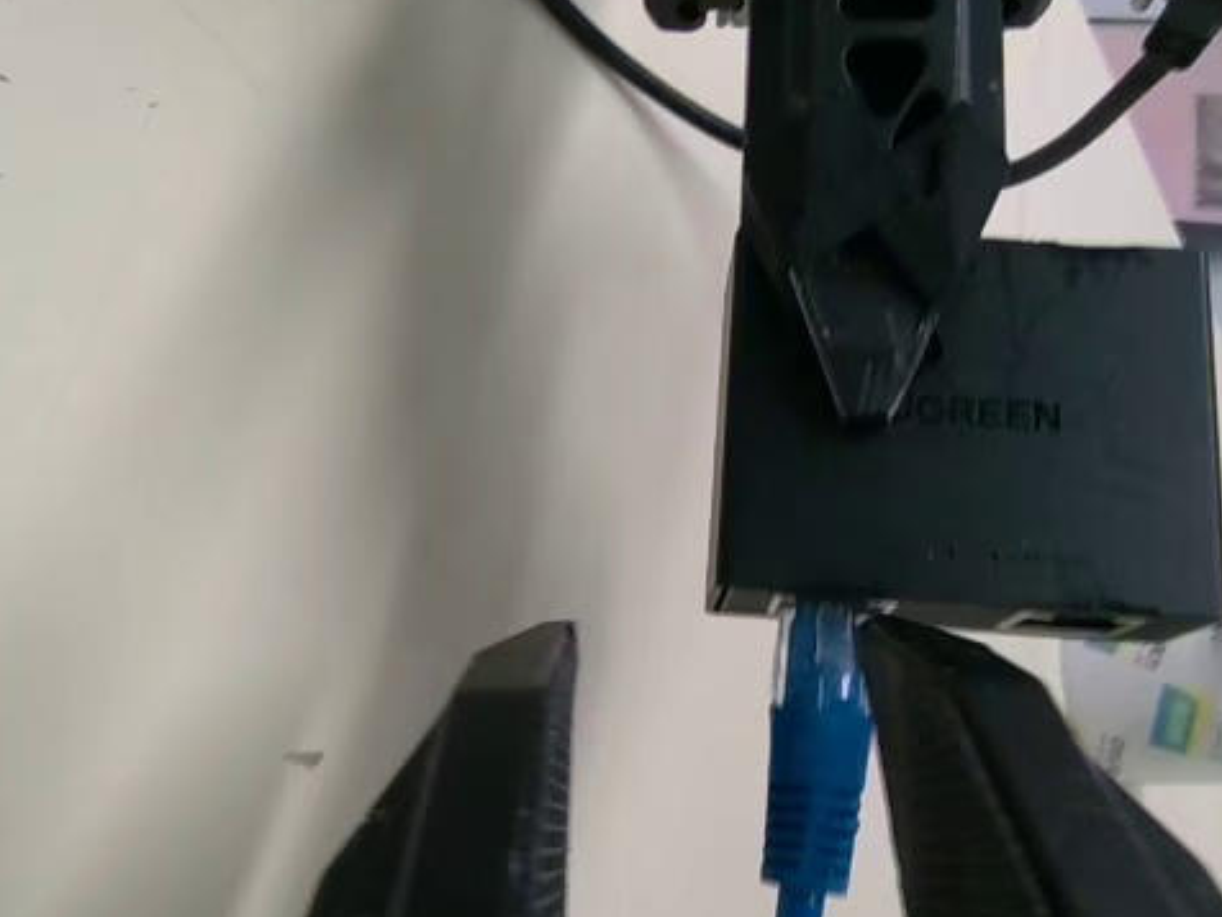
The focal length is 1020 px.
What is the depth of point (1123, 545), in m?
0.110
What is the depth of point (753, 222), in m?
0.115
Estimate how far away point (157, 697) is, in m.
0.142
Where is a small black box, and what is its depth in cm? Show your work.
Location: (1038, 489)
Opposite edges: (720, 424), (1217, 447)
Apparent size = √((1217 - 720)² + (447 - 424)²) = 498 px
Physical size ≈ 5.7 cm
Depth = focal length · physical size / apparent size = 1020 · 5.7 / 498 = 11.7 cm
